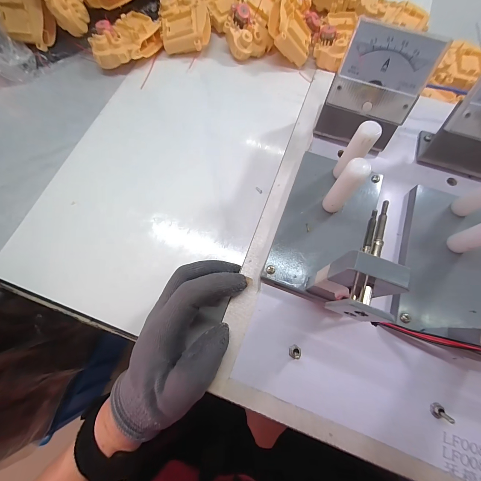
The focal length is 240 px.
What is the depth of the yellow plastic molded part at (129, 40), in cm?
35.2
